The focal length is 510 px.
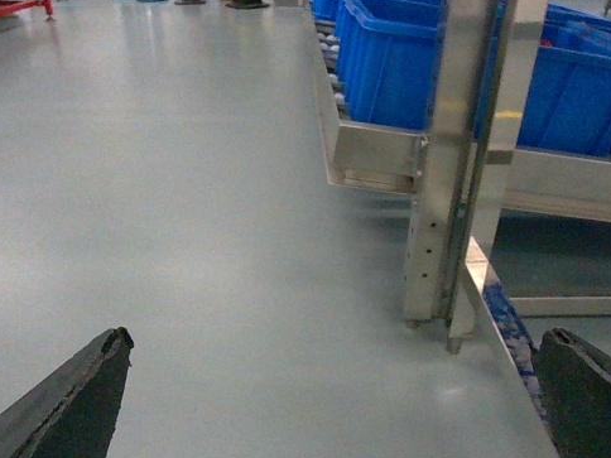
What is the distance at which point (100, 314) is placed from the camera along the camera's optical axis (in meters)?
0.943

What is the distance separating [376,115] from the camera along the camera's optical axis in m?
0.816

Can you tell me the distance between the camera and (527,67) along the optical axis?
2.066 ft

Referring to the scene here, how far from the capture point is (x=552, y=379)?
0.317 feet

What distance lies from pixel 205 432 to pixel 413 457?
0.298 meters

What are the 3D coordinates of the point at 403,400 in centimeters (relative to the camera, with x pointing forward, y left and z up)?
(78.7, -15.0, -26.6)

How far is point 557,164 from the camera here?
81.7cm

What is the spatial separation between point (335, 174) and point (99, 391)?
75.8 cm

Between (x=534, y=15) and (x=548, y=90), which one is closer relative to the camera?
(x=534, y=15)

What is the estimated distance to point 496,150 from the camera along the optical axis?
0.679 m

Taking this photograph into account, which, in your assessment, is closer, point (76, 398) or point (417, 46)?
point (76, 398)

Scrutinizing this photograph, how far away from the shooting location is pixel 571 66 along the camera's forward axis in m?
0.778

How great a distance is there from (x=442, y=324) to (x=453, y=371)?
0.113 m

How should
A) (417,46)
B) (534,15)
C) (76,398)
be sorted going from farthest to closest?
(417,46)
(534,15)
(76,398)

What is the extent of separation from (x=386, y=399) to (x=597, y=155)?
0.536m

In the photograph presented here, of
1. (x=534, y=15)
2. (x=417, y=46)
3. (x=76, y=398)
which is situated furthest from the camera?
(x=417, y=46)

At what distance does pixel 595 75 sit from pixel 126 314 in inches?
35.05

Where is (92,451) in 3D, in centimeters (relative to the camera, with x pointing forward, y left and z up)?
(8.6, 3.7, -3.9)

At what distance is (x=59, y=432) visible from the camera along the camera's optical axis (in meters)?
0.077

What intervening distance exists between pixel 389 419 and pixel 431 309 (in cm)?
22.7

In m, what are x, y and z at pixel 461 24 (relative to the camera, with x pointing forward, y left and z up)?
(0.654, -0.199, 0.262)

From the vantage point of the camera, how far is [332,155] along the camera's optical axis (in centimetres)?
79.6
